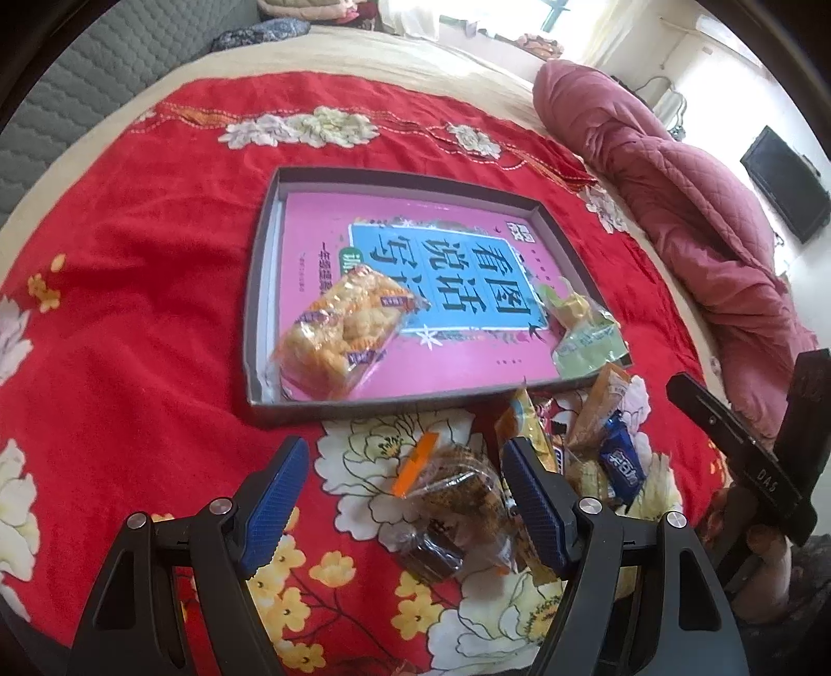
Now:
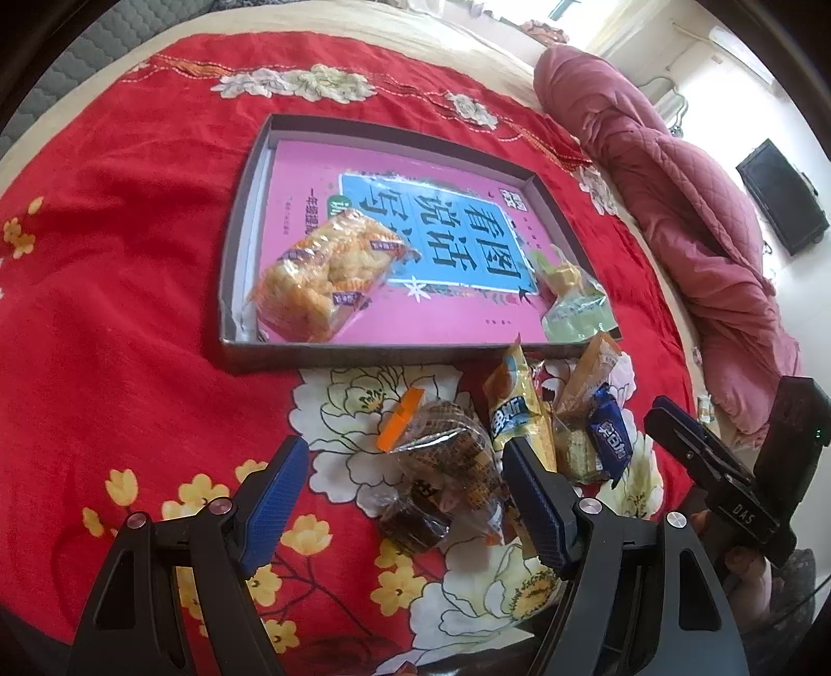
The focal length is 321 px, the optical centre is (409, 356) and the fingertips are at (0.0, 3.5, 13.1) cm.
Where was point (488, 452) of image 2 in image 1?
[496, 492]
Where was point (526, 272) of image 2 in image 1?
[536, 307]
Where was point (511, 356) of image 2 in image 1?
[517, 401]
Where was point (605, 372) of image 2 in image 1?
[615, 402]
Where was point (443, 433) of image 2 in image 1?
[453, 477]
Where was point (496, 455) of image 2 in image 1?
[505, 494]
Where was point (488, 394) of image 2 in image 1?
[498, 436]
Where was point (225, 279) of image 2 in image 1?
[248, 340]
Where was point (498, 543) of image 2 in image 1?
[510, 572]
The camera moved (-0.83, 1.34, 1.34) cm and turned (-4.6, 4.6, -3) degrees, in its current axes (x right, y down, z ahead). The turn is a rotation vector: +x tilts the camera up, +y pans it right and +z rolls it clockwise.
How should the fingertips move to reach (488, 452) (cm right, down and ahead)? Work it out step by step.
Same point in image 1: (496, 492)
Lens distortion: too large to triangulate
Depth: about 14.2 cm
Right of the camera: about 3.7 cm
Down from the camera: about 4.5 cm
From the fingertips = (right, down, depth) - fingertips = (3.7, 4.5, 14.2) - (0.0, 3.5, 13.1) = (3.7, 1.0, 1.1) cm
Between the fingers? maybe
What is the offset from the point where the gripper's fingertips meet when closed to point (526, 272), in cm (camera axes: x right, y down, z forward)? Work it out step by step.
Same point in image 1: (536, 307)
Lens distortion: too large to triangulate
Depth: about 26.8 cm
Right of the camera: about 10.6 cm
Down from the camera: about -7.5 cm
From the fingertips = (right, down, depth) - fingertips = (10.6, -7.5, 26.8) - (0.0, 3.5, 13.1) = (10.6, -11.0, 13.7) cm
Between the fingers? no
